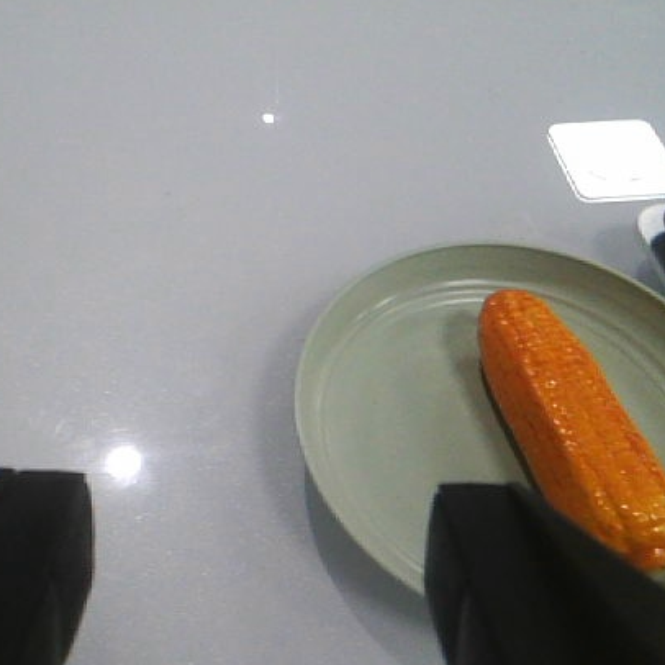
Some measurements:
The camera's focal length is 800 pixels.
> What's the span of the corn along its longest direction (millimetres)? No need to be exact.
131 mm
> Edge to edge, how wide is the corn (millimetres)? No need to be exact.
43 mm
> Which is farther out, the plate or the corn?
the plate
